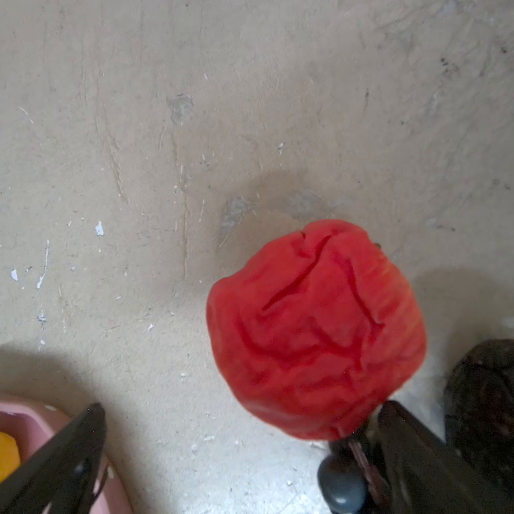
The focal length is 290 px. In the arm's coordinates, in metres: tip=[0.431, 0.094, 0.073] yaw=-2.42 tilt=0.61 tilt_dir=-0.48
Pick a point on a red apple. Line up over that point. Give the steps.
Red apple: pixel (315, 329)
Spot straight below the gripper: (240, 421)
Gap right in the image ≈ 0.024 m
Gap up in the image ≈ 0.031 m
Image right, in the arm's axes = (cos(yaw), sin(yaw)) = (cos(-2.42), sin(-2.42)) = (-0.751, -0.661)
Image up, in the arm's axes = (-sin(yaw), cos(yaw)) = (0.661, -0.751)
Move = gap right × image right + gap up × image up = 0.024 × (-0.751, -0.661) + 0.031 × (0.661, -0.751) = (0.002, -0.039) m
Target = tip + move = (0.431, 0.094) + (0.002, -0.039) = (0.433, 0.055) m
Length of the move = √(0.002² + (-0.039)²) = 0.039 m
Lined up before the move (within 0.02 m)? 0.039 ≥ 0.02, so no
